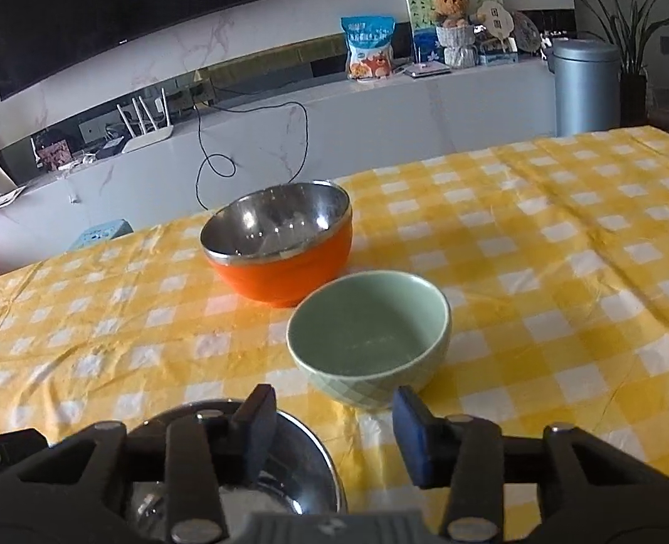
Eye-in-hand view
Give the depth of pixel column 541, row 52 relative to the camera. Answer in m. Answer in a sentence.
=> Pixel column 541, row 52 sits about 1.48 m away.
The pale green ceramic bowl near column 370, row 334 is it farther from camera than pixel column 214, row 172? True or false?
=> false
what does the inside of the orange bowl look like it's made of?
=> shiny metal, likely stainless steel
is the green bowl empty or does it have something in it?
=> empty
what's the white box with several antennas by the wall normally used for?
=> providing wifi / internet
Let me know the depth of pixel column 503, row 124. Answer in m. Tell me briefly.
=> Approximately 1.51 m.
